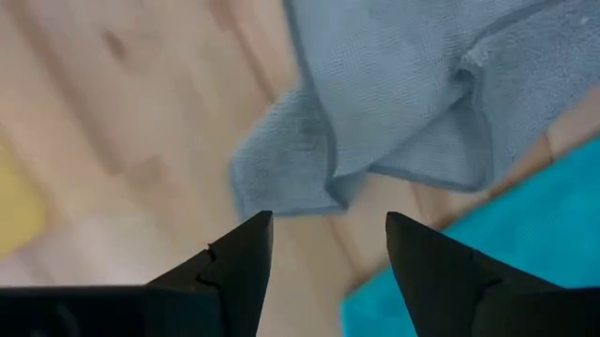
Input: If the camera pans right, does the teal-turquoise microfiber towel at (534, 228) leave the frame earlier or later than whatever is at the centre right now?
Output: later
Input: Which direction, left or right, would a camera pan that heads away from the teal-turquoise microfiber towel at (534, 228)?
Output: left
